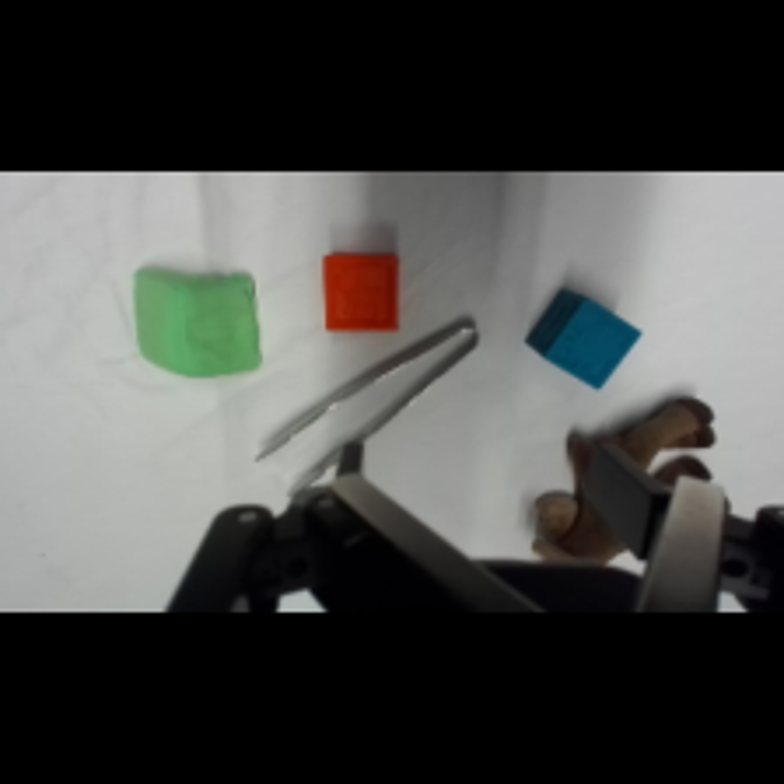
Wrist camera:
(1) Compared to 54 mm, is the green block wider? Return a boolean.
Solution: true
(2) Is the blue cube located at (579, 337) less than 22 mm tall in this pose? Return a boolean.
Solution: false
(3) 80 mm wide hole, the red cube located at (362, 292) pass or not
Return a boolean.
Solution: true
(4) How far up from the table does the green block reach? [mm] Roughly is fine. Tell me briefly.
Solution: It stands 45 mm high.
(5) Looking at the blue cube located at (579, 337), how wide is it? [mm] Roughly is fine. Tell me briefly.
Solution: The blue cube located at (579, 337): about 69 mm.
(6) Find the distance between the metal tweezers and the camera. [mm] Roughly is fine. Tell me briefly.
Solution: It's 377 mm away.
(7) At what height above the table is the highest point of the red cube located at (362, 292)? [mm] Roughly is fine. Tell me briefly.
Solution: It reaches 49 mm.
